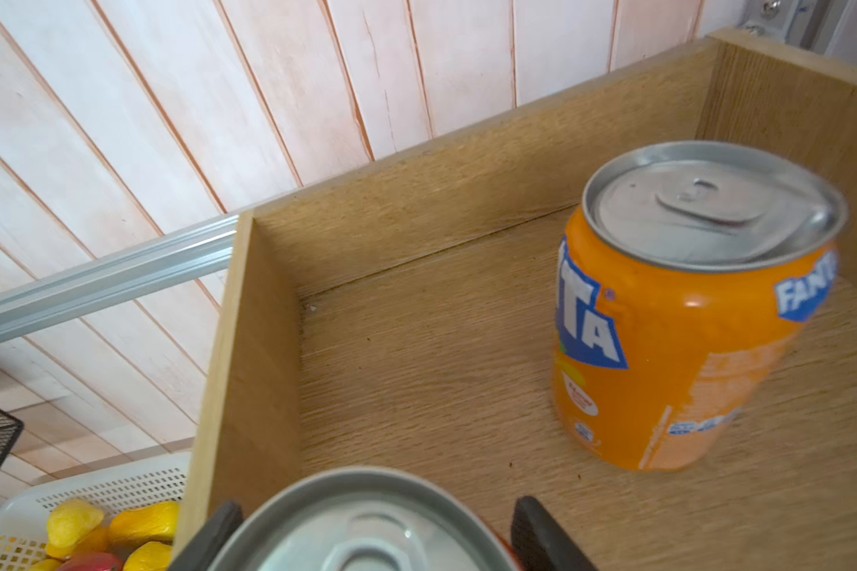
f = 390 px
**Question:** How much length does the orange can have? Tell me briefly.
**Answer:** Around 4.6 inches long.

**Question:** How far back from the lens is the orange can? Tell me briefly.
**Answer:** The orange can sits about 4.0 inches away.

